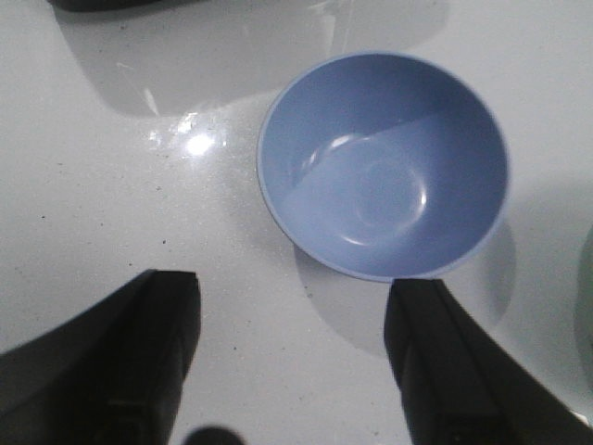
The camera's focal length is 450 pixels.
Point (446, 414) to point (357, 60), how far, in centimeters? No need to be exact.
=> 23
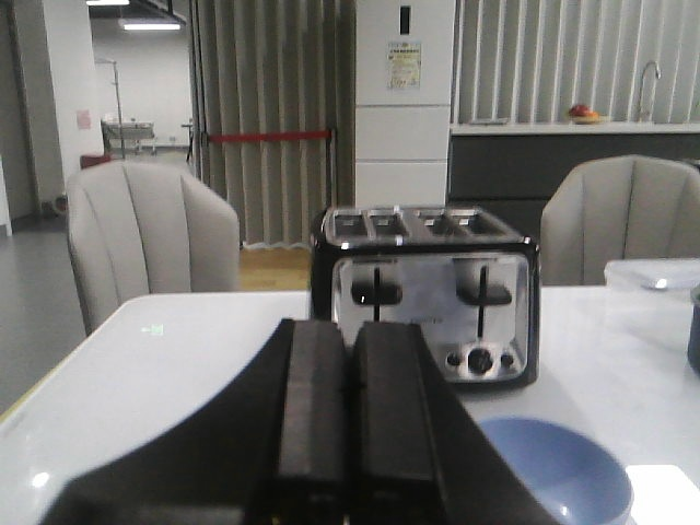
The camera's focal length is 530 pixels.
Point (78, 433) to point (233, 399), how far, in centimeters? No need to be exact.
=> 54
